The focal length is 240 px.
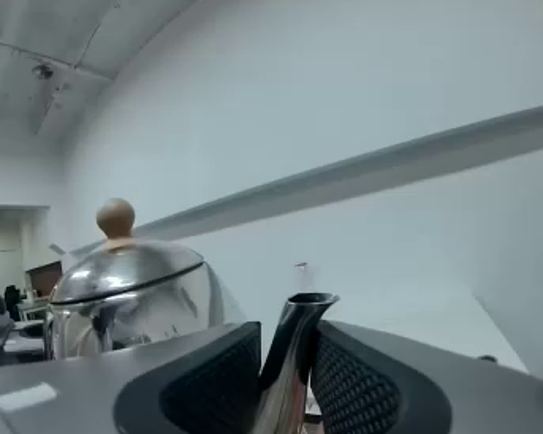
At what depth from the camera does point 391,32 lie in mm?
788

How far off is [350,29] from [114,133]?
2025 mm

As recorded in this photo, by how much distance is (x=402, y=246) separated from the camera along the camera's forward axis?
96.9cm

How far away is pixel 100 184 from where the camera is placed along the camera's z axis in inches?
79.31

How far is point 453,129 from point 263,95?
866mm

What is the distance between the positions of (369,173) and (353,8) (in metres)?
0.80

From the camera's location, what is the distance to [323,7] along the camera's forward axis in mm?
929

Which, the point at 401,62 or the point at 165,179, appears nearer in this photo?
the point at 401,62

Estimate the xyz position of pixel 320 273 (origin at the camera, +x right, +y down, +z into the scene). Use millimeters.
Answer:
(243, 283, 1165)

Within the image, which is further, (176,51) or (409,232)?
(176,51)

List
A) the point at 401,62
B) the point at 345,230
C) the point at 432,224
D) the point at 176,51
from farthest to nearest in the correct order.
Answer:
the point at 176,51
the point at 345,230
the point at 432,224
the point at 401,62

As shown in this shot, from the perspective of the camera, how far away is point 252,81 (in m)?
1.14

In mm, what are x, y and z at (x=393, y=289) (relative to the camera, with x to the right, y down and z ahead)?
(552, 335, 993)

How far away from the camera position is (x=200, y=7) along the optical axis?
136.7 centimetres

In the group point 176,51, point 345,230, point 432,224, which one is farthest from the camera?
point 176,51

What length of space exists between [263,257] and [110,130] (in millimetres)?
1875

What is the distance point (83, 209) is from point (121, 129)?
1.10 metres

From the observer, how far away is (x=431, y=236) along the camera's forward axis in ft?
2.97

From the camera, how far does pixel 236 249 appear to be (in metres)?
1.42

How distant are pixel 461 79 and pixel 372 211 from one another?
667mm

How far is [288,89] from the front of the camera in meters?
1.04

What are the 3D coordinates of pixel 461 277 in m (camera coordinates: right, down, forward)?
(0.813, 0.274, 0.842)
